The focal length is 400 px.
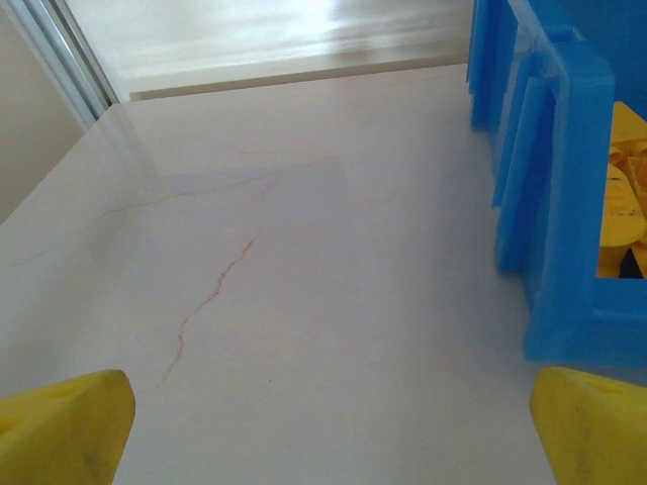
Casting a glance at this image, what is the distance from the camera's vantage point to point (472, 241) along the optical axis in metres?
0.219

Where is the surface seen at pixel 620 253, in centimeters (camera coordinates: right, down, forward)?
(12.3, 0.5, 16.4)

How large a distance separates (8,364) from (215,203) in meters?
0.148

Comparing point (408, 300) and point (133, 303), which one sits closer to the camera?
point (408, 300)

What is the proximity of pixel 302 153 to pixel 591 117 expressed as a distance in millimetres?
223

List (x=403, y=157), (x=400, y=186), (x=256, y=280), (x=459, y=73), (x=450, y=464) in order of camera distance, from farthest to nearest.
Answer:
(x=459, y=73) → (x=403, y=157) → (x=400, y=186) → (x=256, y=280) → (x=450, y=464)

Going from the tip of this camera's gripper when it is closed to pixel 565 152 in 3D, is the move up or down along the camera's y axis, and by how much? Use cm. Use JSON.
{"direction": "up", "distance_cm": 6.0}

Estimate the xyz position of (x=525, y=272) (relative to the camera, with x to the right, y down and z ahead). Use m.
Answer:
(0.096, 0.014, 0.188)

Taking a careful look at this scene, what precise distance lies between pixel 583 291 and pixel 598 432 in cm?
5.8

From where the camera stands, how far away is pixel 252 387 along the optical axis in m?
0.179

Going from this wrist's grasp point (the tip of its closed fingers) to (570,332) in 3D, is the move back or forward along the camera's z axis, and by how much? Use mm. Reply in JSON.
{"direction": "forward", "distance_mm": 33}

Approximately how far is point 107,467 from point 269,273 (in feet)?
0.476

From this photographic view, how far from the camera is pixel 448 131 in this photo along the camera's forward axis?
29.9 cm

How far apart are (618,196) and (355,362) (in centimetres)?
13.9

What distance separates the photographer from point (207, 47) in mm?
427

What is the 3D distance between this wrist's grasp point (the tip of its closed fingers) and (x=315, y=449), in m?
0.079

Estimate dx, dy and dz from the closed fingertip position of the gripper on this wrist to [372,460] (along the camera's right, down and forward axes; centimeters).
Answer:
(1.7, 4.9, 5.7)

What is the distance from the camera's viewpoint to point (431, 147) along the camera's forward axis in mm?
289

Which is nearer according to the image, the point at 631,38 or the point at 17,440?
the point at 17,440

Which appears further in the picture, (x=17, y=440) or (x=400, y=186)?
(x=400, y=186)

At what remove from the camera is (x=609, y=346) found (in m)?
0.132

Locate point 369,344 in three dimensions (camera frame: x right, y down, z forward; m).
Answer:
(0.021, 0.048, 0.186)

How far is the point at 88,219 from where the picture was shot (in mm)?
292

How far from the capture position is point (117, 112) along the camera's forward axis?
0.420 metres

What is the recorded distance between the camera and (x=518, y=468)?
0.141m

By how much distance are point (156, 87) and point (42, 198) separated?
20.4 cm

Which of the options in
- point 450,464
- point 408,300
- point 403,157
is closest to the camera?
point 450,464
